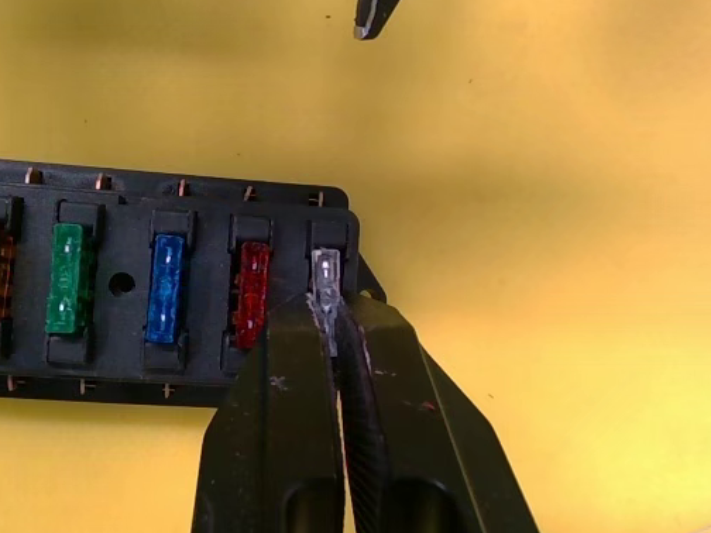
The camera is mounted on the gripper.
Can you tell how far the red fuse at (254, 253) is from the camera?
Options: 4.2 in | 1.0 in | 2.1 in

4.2 in

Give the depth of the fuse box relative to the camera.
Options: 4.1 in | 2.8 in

4.1 in

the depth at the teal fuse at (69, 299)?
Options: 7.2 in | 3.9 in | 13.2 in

3.9 in

